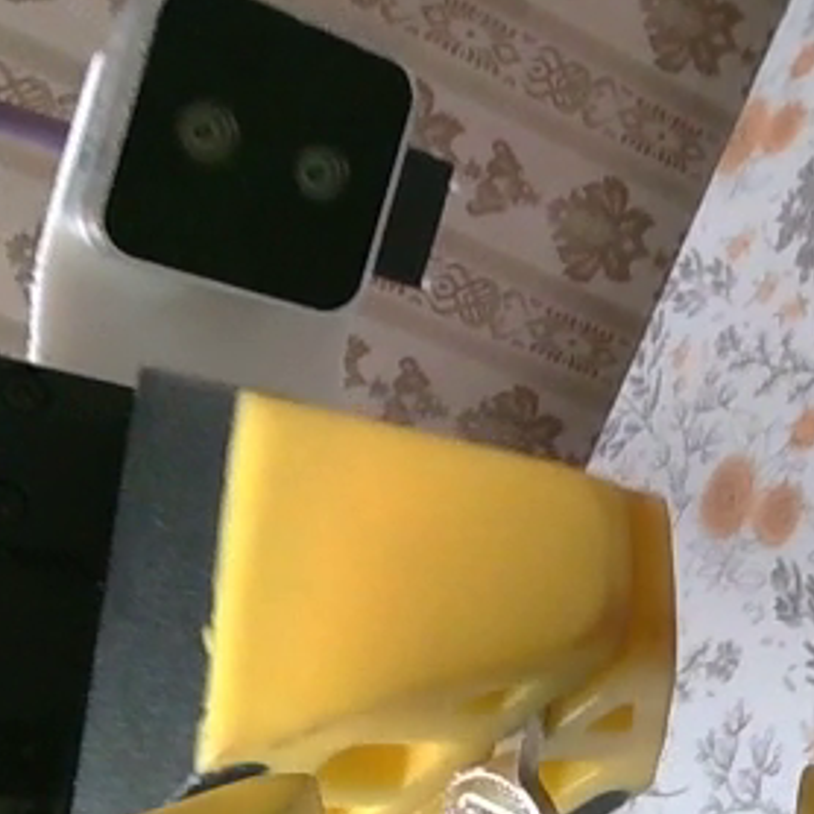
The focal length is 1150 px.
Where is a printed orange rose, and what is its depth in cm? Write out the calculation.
Position in the image: (730, 487)
Endpoints: (710, 534), (747, 461)
Size in the image = √((747 - 710)² + (534 - 461)²) = 82 px
True size ≈ 3.7 cm
Distance = focal length · true size / size in the image = 1150 · 3.7 / 82 = 51.9 cm
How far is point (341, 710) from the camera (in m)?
0.093
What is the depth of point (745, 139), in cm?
63.3
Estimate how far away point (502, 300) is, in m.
0.706
